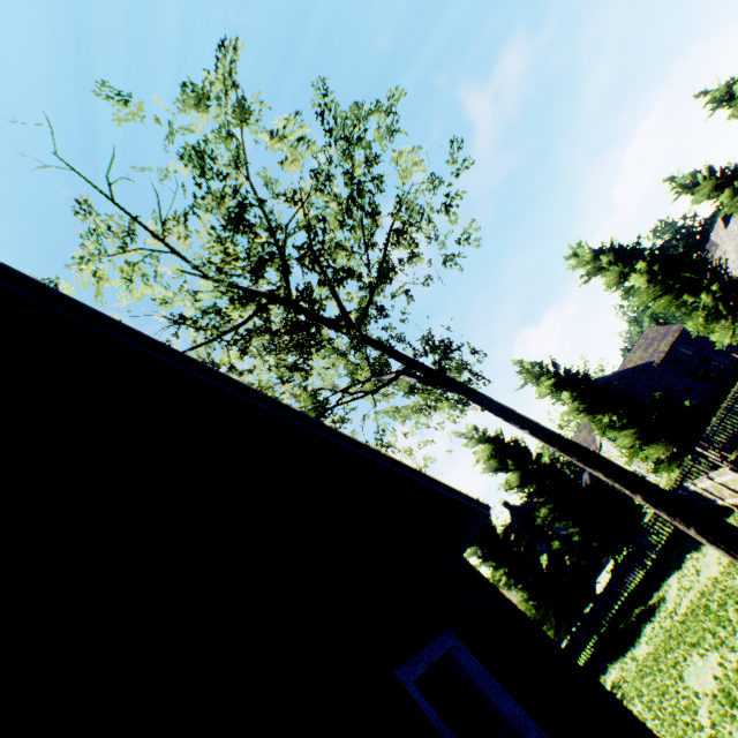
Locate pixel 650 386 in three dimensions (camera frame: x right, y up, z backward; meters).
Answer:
(35.62, -2.26, -46.62)

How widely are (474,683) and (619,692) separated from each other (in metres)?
14.3

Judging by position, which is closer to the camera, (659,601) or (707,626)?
(707,626)

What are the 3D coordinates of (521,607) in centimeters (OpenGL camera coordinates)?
(912, -1422, -2203)

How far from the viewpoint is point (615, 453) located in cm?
4769

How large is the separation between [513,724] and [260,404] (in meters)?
3.16

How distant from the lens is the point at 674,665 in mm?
9312

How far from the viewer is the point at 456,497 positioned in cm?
552

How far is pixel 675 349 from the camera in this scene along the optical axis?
50.8 metres

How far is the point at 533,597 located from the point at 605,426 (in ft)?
36.8

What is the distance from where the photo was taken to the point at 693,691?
25.3 ft

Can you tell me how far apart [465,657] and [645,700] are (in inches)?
441

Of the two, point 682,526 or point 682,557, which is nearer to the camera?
point 682,526

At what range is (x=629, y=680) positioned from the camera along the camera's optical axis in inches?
467

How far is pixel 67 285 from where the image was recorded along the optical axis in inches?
482

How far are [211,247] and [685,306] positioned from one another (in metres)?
28.4

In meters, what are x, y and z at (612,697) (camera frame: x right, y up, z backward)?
(2.53, -3.40, -3.82)

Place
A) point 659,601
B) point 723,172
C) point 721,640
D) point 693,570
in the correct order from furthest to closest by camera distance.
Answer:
point 723,172
point 659,601
point 693,570
point 721,640

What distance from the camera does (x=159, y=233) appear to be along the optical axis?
14.8 metres

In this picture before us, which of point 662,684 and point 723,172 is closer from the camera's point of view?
point 662,684

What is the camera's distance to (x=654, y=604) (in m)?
14.3

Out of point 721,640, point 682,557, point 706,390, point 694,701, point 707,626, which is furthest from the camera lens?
point 706,390

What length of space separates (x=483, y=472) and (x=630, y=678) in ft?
43.7
